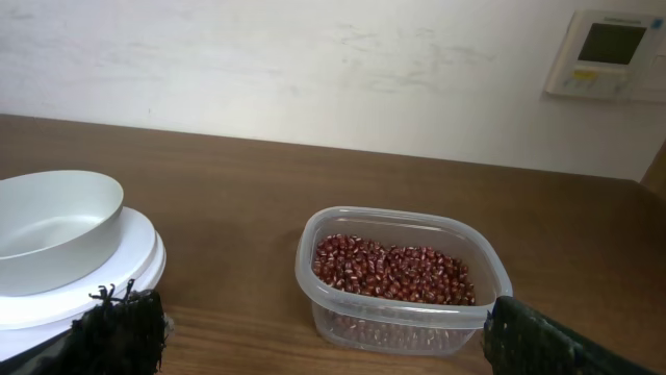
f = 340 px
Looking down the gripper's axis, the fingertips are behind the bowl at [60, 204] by 7.8in.
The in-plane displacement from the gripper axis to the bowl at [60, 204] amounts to 9.8in left and 2.8in down.
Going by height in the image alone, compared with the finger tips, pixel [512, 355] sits lower.
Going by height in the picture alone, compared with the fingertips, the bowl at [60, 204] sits higher.
